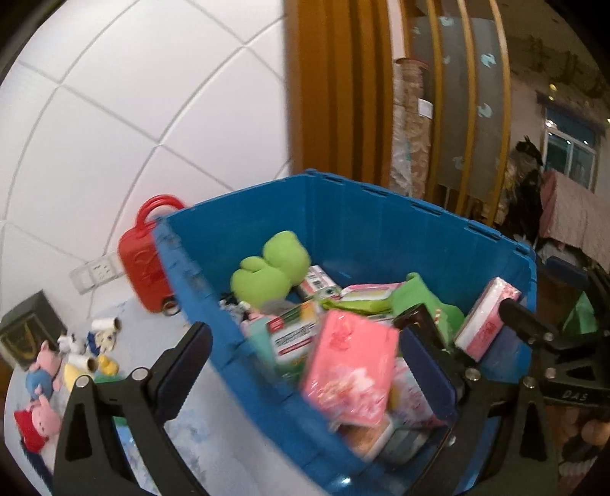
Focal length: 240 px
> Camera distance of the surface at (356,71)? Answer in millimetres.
640 millimetres
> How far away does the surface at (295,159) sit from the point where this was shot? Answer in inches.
29.9 inches
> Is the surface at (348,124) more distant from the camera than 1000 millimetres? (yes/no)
No
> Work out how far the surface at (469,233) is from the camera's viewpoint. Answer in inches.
12.8 inches
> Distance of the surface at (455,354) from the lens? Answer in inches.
10.1 inches
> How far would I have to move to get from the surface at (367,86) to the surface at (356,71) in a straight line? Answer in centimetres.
7.6 centimetres
